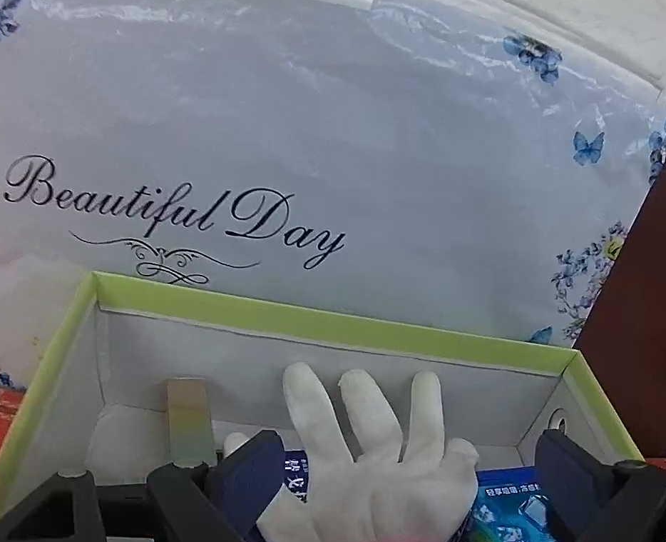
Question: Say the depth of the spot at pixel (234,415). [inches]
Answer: 11.4 in.

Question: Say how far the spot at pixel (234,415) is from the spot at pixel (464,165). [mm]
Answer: 182 mm.

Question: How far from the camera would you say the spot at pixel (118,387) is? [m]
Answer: 0.278 m.

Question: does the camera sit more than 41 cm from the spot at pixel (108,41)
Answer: No.

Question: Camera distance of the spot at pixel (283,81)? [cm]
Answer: 21.5 cm.

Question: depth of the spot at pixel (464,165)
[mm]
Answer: 237 mm.

